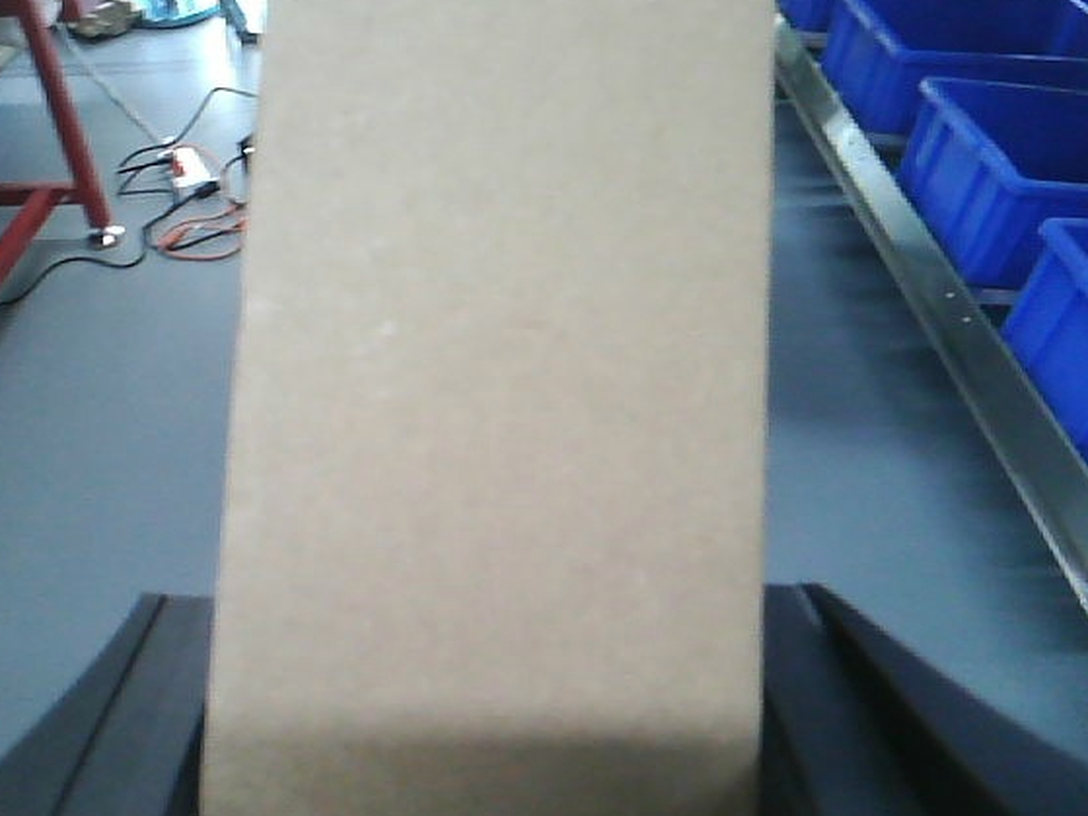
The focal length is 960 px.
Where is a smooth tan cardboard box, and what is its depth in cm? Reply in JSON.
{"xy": [499, 386], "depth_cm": 8.0}
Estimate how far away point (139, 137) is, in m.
2.589
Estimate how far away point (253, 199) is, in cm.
8.2
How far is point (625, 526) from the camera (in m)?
0.078
